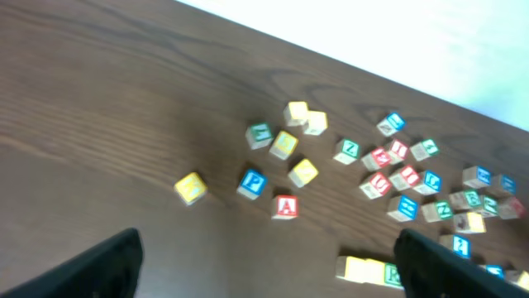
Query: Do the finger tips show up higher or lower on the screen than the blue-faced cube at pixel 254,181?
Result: In the frame, the finger tips appear lower than the blue-faced cube at pixel 254,181.
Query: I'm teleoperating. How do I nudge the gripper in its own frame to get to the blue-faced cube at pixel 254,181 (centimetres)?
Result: It's 1.7 centimetres to the left, 14.0 centimetres down and 25.6 centimetres forward.
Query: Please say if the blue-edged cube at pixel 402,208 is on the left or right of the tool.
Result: I'd say right.
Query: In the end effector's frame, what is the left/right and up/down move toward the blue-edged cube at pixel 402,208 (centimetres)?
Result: To line the gripper up with the blue-edged cube at pixel 402,208 in its own frame, it should move 22.1 centimetres to the right and 20.3 centimetres down.
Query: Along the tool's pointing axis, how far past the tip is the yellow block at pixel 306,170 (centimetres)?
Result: Close to 28.5 centimetres.
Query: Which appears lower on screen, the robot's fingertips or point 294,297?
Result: Point 294,297 is lower in the image.
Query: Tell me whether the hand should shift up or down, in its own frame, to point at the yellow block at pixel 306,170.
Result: In gripper coordinates, the vertical direction toward the yellow block at pixel 306,170 is down.
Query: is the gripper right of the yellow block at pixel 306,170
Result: no
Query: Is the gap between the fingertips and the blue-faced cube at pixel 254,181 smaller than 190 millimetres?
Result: no
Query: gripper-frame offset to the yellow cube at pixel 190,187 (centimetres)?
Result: The hand-frame displacement from the fingertips to the yellow cube at pixel 190,187 is 10.2 centimetres to the left, 13.3 centimetres down and 23.1 centimetres forward.
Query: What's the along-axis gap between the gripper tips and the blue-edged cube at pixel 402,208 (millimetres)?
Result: 276 millimetres forward.
